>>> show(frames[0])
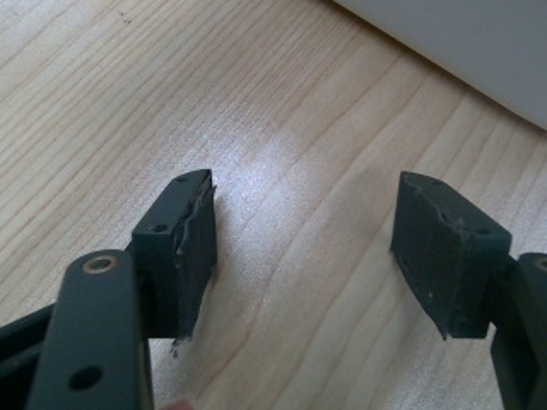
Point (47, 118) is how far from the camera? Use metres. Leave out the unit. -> 0.120
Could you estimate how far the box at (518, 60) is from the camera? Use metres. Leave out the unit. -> 0.099
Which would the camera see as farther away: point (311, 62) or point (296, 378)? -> point (311, 62)
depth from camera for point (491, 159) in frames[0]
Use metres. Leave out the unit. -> 0.117
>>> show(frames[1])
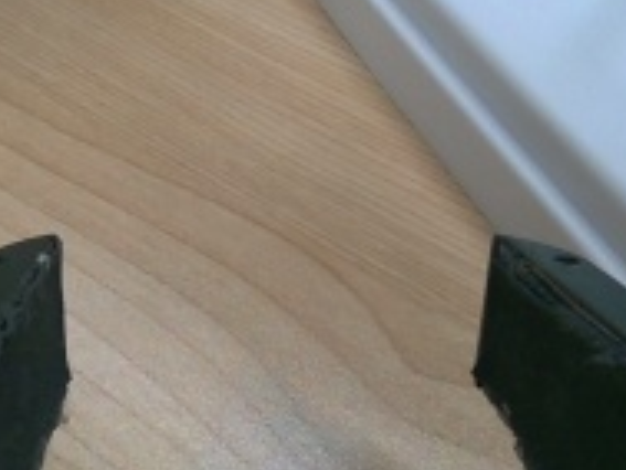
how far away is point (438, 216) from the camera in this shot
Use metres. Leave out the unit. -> 0.169
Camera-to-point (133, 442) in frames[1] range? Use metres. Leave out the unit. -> 0.128
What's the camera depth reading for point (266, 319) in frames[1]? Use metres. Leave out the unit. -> 0.147
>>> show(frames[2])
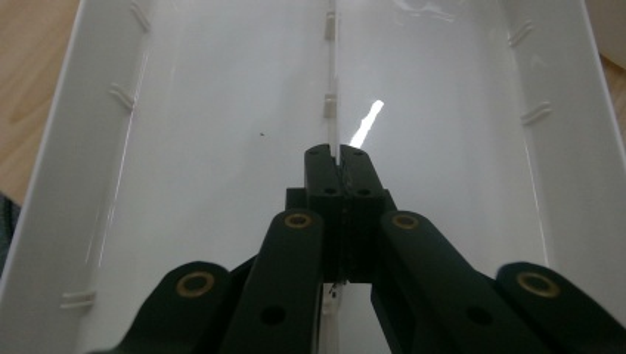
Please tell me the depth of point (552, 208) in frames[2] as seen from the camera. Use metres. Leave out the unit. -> 0.155
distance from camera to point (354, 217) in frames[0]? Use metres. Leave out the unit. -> 0.112
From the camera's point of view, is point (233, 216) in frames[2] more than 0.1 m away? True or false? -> true
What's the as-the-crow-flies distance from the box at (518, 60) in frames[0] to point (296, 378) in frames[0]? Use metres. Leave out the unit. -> 0.105
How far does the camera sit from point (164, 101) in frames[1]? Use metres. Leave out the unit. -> 0.179
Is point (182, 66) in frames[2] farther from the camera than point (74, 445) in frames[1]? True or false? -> true
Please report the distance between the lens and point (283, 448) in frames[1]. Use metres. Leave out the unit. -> 0.132
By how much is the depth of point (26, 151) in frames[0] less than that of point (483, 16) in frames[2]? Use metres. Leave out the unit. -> 0.058
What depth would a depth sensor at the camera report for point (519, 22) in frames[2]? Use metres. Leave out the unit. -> 0.173
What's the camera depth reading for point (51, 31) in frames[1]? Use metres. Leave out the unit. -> 0.190
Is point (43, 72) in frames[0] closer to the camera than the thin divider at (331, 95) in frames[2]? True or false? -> true
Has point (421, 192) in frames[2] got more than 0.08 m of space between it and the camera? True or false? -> true
